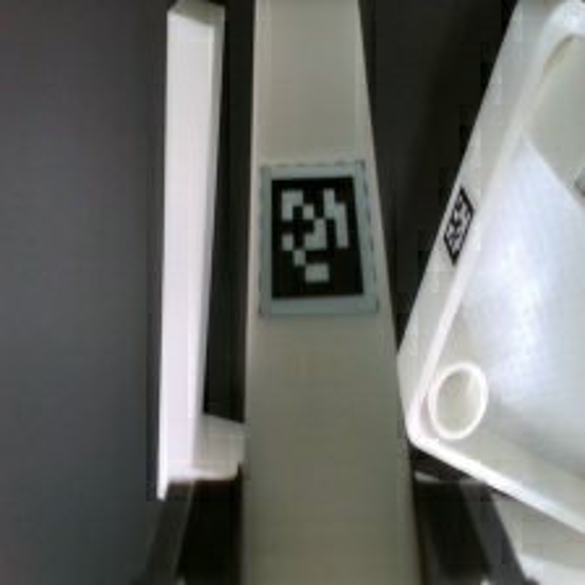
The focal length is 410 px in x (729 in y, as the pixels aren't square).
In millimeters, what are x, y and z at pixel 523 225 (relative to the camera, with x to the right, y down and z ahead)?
(130, -20, 238)

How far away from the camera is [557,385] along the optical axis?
26.7 cm

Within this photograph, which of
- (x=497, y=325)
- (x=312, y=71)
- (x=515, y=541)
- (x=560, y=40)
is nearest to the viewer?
(x=312, y=71)

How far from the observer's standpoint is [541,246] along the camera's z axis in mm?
241

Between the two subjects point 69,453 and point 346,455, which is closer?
point 346,455

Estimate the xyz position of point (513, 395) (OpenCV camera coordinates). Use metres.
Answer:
(0.141, 0.039, 0.270)

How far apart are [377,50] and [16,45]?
0.188 meters

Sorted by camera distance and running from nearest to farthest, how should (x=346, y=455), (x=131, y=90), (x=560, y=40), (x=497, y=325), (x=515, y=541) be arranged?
(x=346, y=455)
(x=560, y=40)
(x=131, y=90)
(x=497, y=325)
(x=515, y=541)

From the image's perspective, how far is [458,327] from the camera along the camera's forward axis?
246 millimetres

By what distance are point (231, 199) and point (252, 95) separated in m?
0.037

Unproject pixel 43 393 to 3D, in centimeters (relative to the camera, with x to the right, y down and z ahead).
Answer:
(-17.1, 4.0, 27.9)

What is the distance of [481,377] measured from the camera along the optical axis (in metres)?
0.237

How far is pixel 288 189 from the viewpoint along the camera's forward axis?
0.305ft

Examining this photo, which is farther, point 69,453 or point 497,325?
point 69,453

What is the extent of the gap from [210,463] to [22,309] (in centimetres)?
13.0

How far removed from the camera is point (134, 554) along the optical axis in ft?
1.064

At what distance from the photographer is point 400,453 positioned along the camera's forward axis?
78 millimetres

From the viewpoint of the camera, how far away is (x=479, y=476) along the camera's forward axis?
25.7 centimetres

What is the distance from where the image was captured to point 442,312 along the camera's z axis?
8.86 inches

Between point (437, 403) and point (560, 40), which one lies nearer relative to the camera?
point (560, 40)

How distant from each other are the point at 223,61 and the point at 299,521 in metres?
0.173

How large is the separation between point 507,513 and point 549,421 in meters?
0.048

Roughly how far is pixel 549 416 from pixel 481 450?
0.053m
